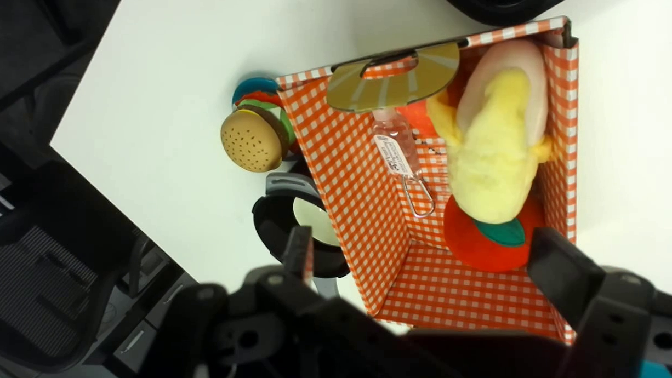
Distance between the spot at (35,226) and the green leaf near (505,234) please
around 1.694 m

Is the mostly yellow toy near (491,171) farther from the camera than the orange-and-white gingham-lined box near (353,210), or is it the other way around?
the orange-and-white gingham-lined box

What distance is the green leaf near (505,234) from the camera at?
around 0.309 m

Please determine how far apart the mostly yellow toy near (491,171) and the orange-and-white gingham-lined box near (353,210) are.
around 0.156 m

